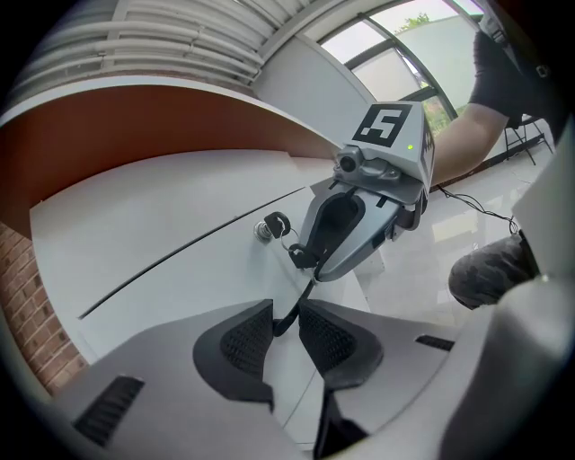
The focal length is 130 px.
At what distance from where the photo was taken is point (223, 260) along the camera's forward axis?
0.110m

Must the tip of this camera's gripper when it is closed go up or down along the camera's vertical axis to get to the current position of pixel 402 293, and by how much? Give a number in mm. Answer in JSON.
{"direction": "down", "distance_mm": 266}

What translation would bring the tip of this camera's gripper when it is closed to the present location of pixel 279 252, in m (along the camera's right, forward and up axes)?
(-0.018, 0.053, 0.028)

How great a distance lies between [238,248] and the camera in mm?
124

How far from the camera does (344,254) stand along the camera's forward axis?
110 mm

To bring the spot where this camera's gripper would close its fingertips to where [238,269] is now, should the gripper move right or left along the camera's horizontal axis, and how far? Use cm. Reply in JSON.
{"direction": "left", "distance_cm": 5.3}

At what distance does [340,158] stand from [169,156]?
0.171m

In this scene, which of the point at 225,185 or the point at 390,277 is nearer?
the point at 225,185

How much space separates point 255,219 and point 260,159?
97 mm

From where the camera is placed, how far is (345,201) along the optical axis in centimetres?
14.8

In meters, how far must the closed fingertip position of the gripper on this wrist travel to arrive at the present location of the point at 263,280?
0.041

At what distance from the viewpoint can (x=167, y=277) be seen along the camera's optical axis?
74mm

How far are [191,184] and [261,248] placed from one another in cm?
9.4

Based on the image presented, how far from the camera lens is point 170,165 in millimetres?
92

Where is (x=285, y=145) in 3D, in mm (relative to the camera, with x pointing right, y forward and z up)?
(-4, 215, 151)

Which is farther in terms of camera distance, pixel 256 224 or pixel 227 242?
pixel 256 224

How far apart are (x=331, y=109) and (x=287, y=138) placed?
182.6 cm

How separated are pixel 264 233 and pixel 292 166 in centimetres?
15.8

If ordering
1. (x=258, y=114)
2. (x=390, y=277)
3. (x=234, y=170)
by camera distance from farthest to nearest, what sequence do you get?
1. (x=390, y=277)
2. (x=234, y=170)
3. (x=258, y=114)

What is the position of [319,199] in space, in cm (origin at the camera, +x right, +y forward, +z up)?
(4.0, 16.6, 3.9)

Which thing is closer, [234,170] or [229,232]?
[229,232]

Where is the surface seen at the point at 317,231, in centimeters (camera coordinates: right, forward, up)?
(3.4, 15.1, 0.0)

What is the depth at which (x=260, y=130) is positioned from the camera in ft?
0.464

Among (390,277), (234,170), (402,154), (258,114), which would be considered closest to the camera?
(402,154)

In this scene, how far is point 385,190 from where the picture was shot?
0.110 m

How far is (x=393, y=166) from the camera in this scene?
4.04 inches

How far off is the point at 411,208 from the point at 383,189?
3.2 centimetres
